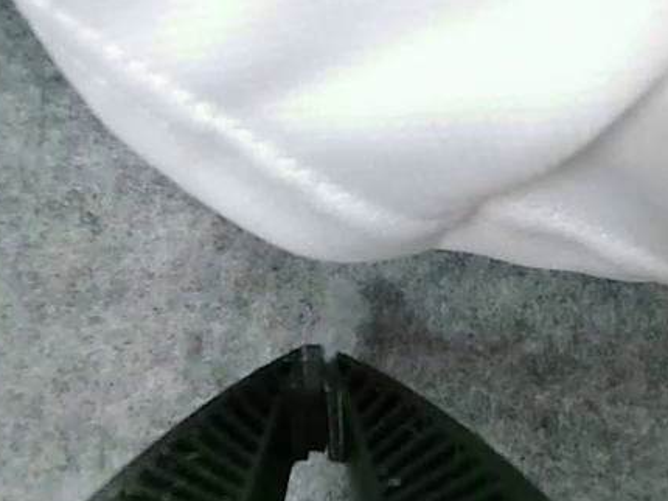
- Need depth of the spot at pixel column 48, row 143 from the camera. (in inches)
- 5.8 in
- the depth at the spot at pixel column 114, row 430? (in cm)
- 14.0 cm
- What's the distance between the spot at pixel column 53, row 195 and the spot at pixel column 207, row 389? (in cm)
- 5.1 cm
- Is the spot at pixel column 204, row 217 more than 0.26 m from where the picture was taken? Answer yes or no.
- no
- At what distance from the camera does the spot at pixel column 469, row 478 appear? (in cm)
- 8.8 cm
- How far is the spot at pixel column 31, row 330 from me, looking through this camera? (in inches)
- 5.7 in
